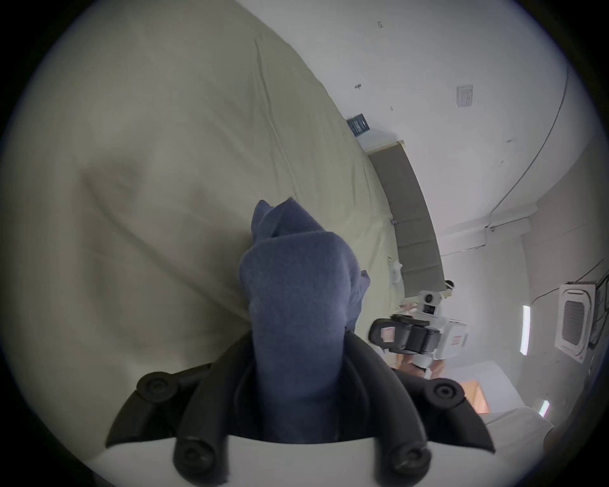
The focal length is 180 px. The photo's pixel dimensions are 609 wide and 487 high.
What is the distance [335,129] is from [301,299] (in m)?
0.63

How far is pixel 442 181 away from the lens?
1525mm

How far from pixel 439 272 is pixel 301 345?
118.5 cm

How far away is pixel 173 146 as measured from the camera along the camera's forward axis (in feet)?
0.30

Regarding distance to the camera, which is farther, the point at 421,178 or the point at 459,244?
the point at 459,244

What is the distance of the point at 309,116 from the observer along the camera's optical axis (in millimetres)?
343

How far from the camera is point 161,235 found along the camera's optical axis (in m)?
0.08

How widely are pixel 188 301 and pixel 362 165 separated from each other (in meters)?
0.89

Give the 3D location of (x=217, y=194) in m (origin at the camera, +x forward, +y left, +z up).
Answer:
(0.120, 0.065, 0.037)

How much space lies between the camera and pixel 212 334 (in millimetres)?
94

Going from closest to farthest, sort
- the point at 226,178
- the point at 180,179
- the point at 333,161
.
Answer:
the point at 180,179 < the point at 226,178 < the point at 333,161

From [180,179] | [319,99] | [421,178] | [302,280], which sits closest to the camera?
[302,280]

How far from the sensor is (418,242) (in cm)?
100.3

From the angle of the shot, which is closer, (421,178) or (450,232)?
(421,178)

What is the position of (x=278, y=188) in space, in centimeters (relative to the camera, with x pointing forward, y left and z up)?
(18.6, 2.9, 6.0)

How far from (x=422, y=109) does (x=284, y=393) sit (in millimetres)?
1575

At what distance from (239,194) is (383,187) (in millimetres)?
1263

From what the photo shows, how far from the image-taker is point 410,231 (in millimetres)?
1036

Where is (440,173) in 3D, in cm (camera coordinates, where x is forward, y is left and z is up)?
(157.8, -155.1, 80.8)

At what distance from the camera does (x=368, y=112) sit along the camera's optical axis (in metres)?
0.96

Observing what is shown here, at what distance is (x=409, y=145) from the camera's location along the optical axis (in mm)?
1254

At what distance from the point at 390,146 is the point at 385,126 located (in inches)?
6.83

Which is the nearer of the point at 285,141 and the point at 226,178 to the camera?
the point at 226,178
